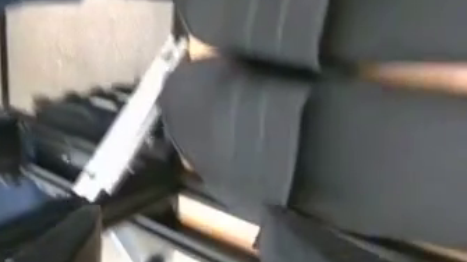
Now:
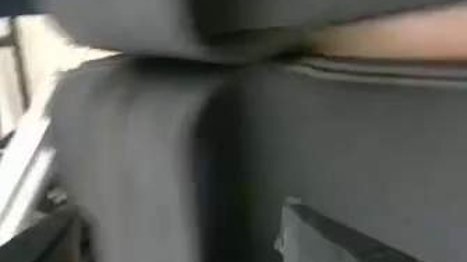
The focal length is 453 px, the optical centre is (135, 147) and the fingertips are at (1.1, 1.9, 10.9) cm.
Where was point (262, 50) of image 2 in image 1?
[332, 71]
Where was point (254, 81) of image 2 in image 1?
[332, 91]
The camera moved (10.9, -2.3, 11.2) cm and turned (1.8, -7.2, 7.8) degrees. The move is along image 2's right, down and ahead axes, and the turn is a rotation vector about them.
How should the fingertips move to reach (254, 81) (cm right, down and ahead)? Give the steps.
In image 1: (332, 91)
Lens distortion: small
With the camera's turn undone = (332, 91) rotated by (-1.8, 7.2, -7.8) degrees = (393, 70)
Shift in x = 393 − 254 = 139 px
Pixels from centre = 393 − 135 = 258 px
Depth = (focal length × move right − pixels from centre × move ahead) / shift = (453 × 10.9 − 258 × 11.2) / 139 = (4937.7 − 2889.6) / 139 = 2048.1 / 139 = 14.7 cm
Right of the camera = (x − centre x) × depth / focal length = (254 − 135) × 14.7 / 453 = 3.9 cm
Down from the camera = (y − centre y) × depth / focal length = (81 − 147) × 14.7 / 453 = -2.1 cm
Offset = (right, down, depth) − fingertips = (3.9, -2.1, 14.7) − (1.1, 1.9, 10.9) = (2.8, -4.0, 3.8) cm
Is that point where the fingertips would close? no
